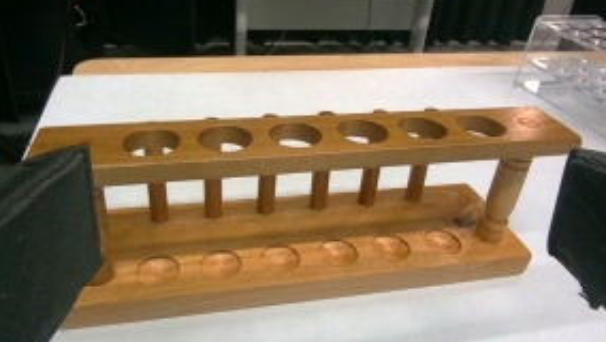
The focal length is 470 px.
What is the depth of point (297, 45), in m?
2.277
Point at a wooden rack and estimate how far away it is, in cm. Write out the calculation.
Location: (218, 255)
Edge pixels: (303, 115), (313, 297)
Apparent span = sqrt((313 - 303)**2 + (297 - 115)**2) = 182 px
Real span ~ 9.0 cm
Distance from the camera = focal length * real span / apparent span = 470 * 9.0 / 182 = 23.2 cm
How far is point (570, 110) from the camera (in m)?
0.429
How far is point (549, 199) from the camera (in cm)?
31.9
